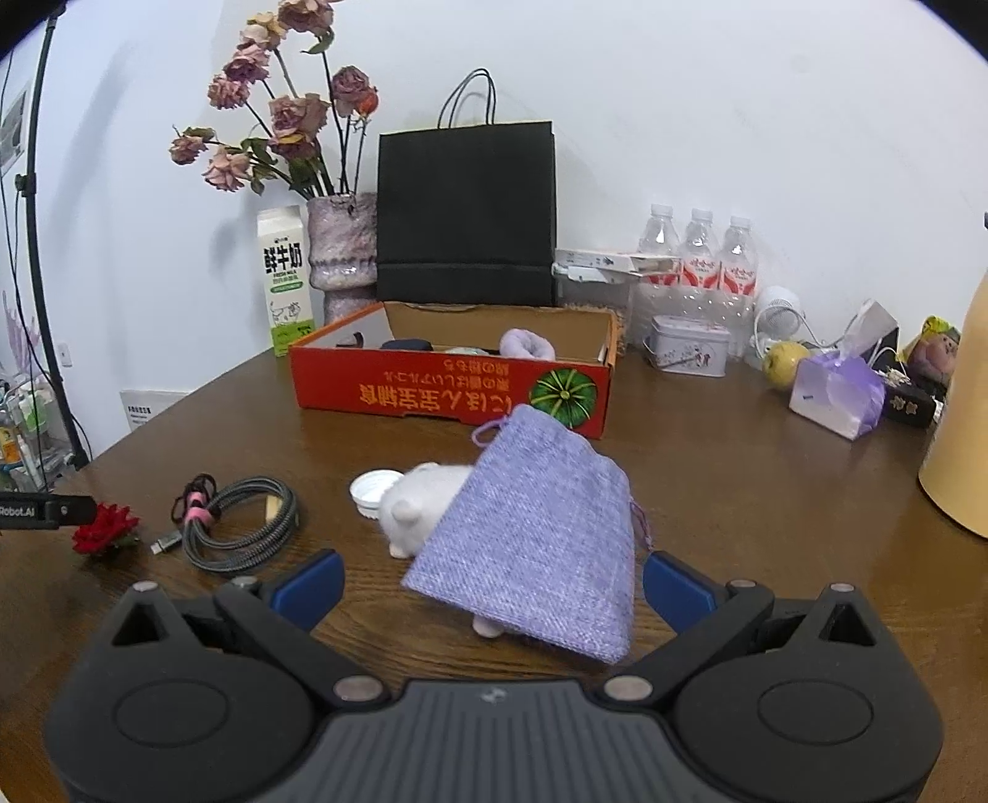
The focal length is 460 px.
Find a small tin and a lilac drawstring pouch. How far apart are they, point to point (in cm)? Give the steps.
Small tin: at (677, 344), depth ≈ 55.0 cm
Lilac drawstring pouch: at (533, 545), depth ≈ 20.2 cm
Offset across the image ≈ 28.0 cm
Depth offset = 55.0 - 20.2 = 34.8 cm
Distance = √(offset across the image² + depth offset²) = √(28.0² + 34.8²) = 44.7 cm
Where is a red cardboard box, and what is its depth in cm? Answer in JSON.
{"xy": [341, 369], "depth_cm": 42.9}
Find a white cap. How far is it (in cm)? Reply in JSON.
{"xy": [368, 486], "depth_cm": 31.1}
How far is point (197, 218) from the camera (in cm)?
73.4
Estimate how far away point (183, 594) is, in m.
0.23
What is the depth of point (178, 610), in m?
0.07
